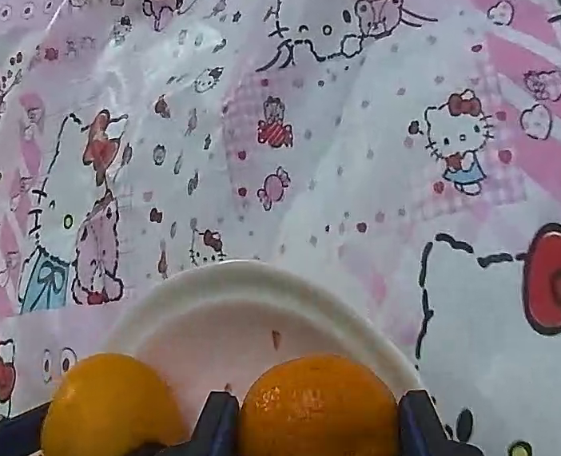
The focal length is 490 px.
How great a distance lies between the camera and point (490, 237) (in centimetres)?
14.0

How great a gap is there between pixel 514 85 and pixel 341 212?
7.8 centimetres

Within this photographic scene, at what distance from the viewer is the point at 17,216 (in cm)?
31.2

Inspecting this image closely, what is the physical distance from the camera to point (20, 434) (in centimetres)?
17.8

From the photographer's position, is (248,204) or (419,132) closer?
(419,132)

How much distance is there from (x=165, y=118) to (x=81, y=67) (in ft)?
0.426

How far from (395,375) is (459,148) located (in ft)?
0.254

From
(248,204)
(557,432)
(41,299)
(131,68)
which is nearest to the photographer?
(557,432)

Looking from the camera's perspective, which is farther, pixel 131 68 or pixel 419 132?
pixel 131 68

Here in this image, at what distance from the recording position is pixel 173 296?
200mm

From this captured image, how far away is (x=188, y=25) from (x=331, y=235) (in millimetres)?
169

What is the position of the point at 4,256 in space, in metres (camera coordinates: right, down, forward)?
(-0.193, 0.015, 0.305)

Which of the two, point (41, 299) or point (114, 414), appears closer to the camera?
point (114, 414)

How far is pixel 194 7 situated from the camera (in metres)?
0.274

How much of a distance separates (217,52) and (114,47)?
118mm

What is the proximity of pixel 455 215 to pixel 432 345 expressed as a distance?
0.137ft

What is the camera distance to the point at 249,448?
0.109 metres

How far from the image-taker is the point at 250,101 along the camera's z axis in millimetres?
205

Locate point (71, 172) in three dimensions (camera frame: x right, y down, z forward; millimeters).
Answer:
(-134, -38, 297)

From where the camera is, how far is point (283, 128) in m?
0.205

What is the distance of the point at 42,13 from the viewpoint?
0.386 meters

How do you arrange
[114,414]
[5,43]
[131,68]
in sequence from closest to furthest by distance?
[114,414] < [131,68] < [5,43]

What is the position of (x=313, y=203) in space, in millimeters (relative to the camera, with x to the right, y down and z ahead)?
(13, -10, 190)
